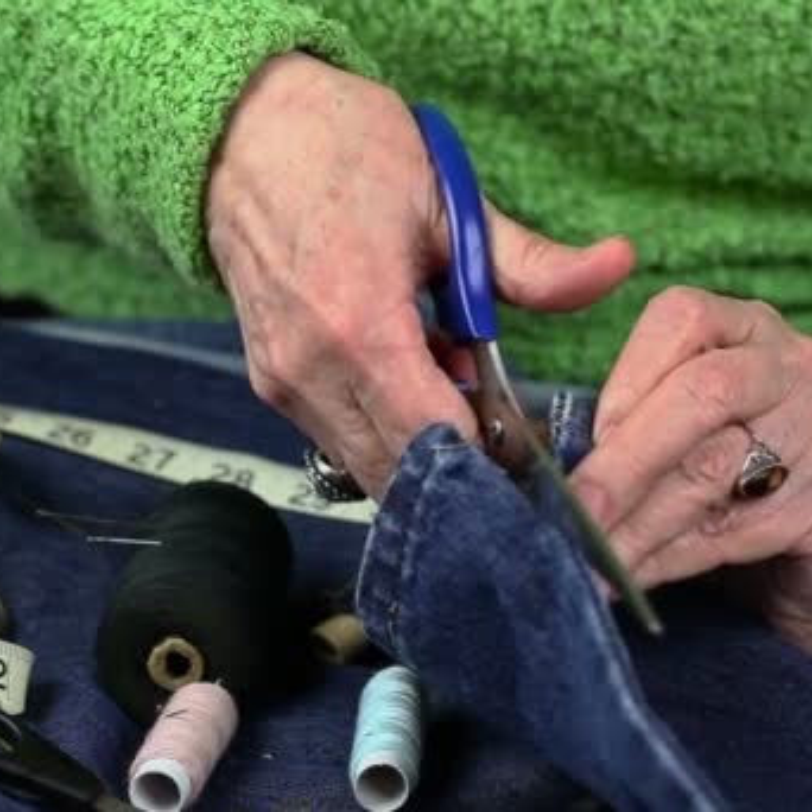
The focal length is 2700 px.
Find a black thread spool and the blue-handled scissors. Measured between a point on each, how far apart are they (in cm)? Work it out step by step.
Black thread spool: pixel (198, 599), depth ≈ 79.7 cm
Blue-handled scissors: pixel (480, 338), depth ≈ 77.5 cm
Gap in the image plane ≈ 11.4 cm
Depth gap = 79.7 - 77.5 = 2.2 cm
Distance = √(gap in the image plane² + depth gap²) = √(11.4² + 2.2²) = 11.6 cm
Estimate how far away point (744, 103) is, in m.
0.958
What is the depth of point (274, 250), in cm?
78.5
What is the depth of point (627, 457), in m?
0.758
